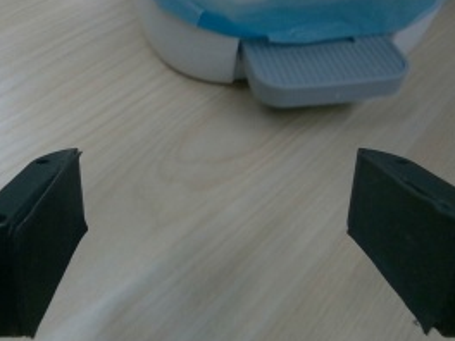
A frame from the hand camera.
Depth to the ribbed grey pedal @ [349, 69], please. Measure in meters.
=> About 0.170 meters
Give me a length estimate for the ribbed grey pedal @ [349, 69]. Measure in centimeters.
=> About 7.2 centimeters
